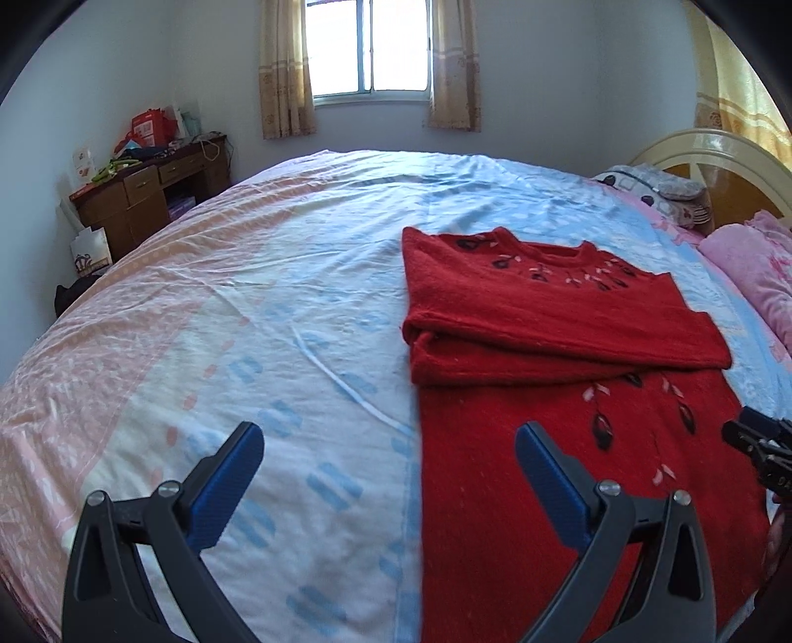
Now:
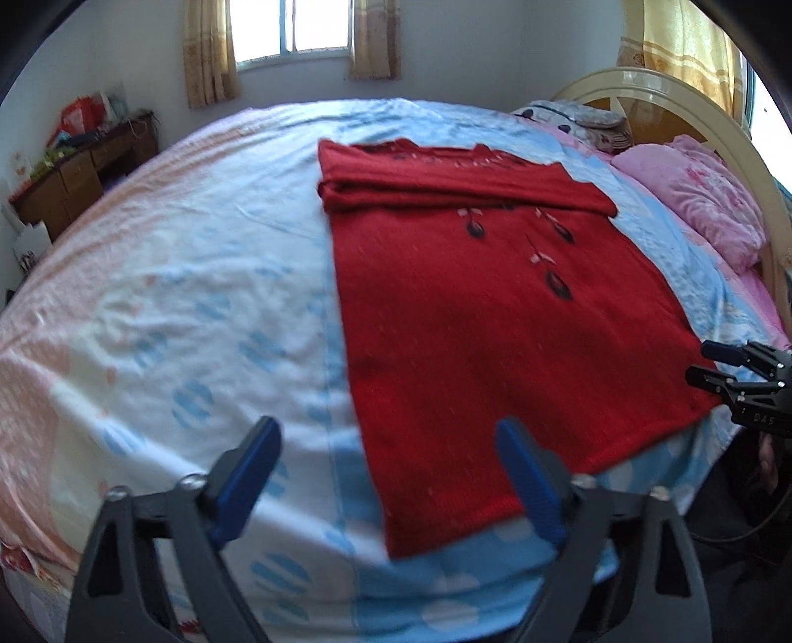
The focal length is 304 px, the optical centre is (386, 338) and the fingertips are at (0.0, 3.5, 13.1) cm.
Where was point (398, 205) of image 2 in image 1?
[511, 383]
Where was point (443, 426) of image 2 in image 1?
out of view
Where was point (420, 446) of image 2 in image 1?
out of view
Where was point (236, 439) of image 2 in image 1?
out of view
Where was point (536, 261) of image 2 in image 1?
[659, 481]
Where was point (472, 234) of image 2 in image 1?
[599, 442]
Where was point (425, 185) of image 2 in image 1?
[547, 343]
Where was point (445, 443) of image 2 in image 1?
out of view
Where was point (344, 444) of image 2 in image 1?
out of view
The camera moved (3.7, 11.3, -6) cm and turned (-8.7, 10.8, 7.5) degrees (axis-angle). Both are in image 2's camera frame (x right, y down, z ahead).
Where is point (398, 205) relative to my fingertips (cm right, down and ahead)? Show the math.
In image 1: (511, 383)
Lens distortion: too large to triangulate
Depth ≈ 26.0 cm
Right of the camera ≈ 1.1 cm
Down from the camera ≈ -12.2 cm
From the fingertips = (right, down, depth) − fingertips = (1.1, -12.2, 26.0) − (0.0, 3.5, 13.1) = (1.1, -15.7, 12.9) cm
Is that point where the fingertips would close? no
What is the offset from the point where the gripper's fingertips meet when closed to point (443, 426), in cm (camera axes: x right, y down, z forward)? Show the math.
In image 1: out of view, so can't triangulate
Depth ≈ 14.5 cm
Right of the camera ≈ 2.9 cm
Down from the camera ≈ 4.4 cm
From the fingertips = (right, down, depth) − fingertips = (2.9, 4.4, 14.5) − (0.0, 3.5, 13.1) = (2.9, 0.9, 1.4) cm
Is that point where the fingertips would close? maybe
